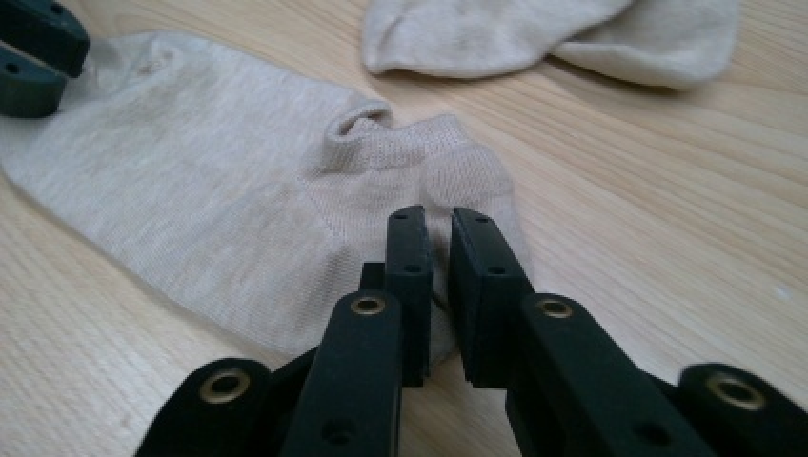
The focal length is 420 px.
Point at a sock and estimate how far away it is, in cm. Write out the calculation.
Position in the image: (664, 44)
Edges: (561, 44), (732, 44)
Size in the image = 732 - 561 = 171 px
Actual size ≈ 5.9 cm
Distance = focal length × actual size / size in the image = 420 × 5.9 / 171 = 14.5 cm
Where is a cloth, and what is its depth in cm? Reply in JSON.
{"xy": [231, 172], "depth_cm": 10.8}
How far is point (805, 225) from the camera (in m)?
0.124
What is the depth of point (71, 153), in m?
0.112
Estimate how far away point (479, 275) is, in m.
0.072
